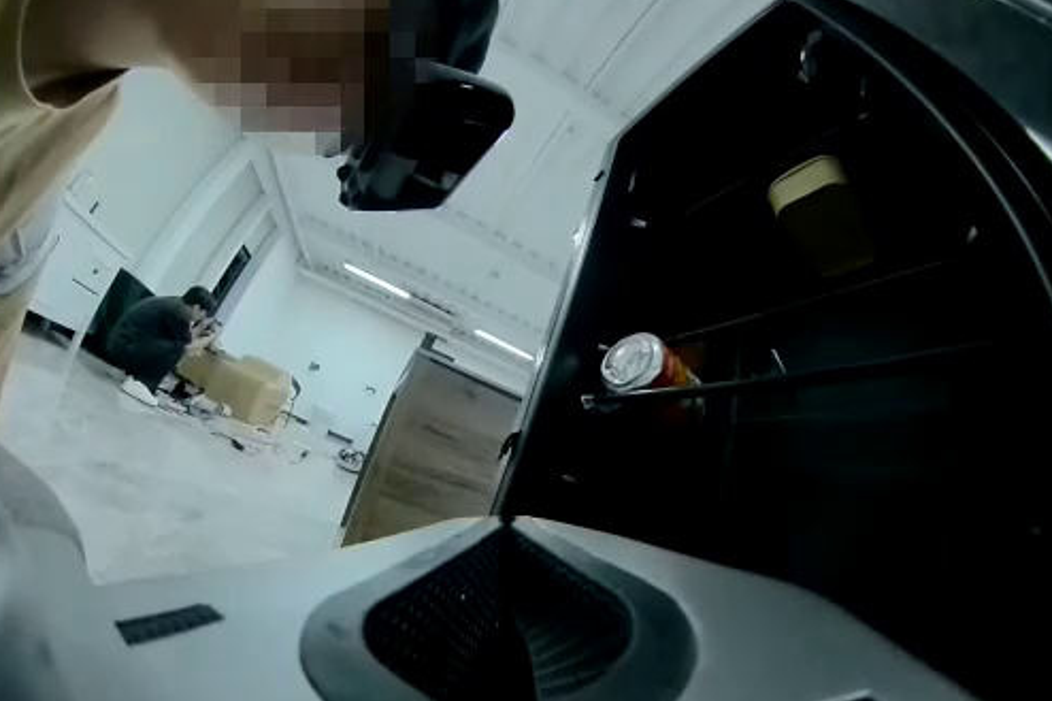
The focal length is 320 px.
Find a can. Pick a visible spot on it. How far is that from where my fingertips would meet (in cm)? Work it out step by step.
Where the fingertips would meet: at (501, 507), depth ≈ 10.7 cm
Can: at (642, 367), depth ≈ 25.5 cm
Ahead = object depth - fingertip depth = 25.5 - 10.7 = 14.8 cm
Right of the fingertips ≈ 10.7 cm
Down from the fingertips ≈ -4.4 cm
Total distance = sqrt(ahead^2 + right^2 + down^2) = sqrt(14.8^2 + 10.7^2 + (-4.4)^2) = 18.8 cm
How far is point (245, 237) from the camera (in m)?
1.881
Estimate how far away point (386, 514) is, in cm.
68.5
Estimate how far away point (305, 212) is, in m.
2.243
